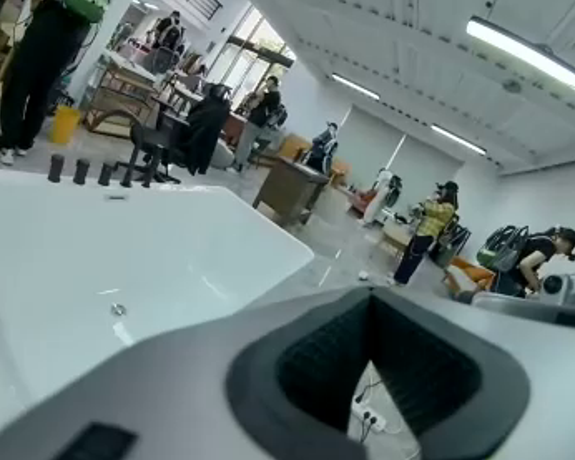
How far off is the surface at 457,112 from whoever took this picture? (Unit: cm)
about 331 cm

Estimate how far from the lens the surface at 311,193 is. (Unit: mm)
about 3066 mm

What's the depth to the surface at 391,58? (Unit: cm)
about 300 cm

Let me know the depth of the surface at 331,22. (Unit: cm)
about 292 cm

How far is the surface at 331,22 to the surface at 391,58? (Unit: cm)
about 111 cm

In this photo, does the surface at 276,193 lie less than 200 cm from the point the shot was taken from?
no

